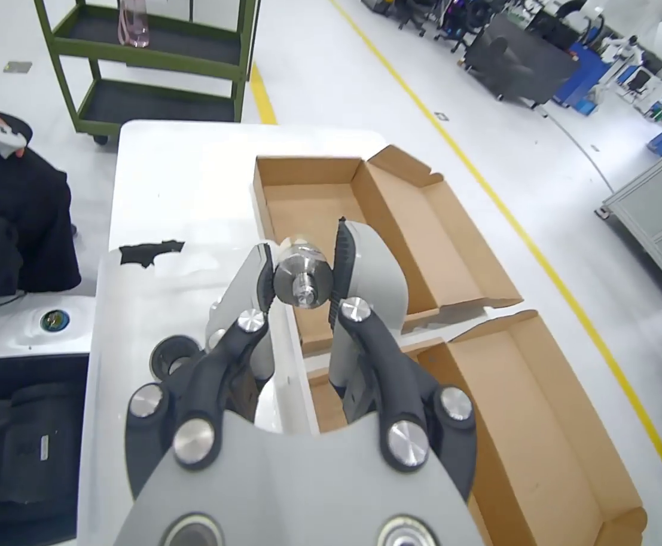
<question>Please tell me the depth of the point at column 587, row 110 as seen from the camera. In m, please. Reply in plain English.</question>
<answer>The distance between the lens and the point at column 587, row 110 is 3.09 m.</answer>
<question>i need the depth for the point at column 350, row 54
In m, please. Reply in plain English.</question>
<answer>The camera sees the point at column 350, row 54 at a depth of 2.18 m.</answer>
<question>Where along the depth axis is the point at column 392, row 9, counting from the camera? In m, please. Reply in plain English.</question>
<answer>The distance from the camera to the point at column 392, row 9 is 2.94 m.</answer>
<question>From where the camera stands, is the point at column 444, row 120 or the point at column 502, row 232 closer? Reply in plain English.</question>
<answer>Of the point at column 444, row 120 and the point at column 502, row 232, the shallower in depth is the point at column 502, row 232.</answer>
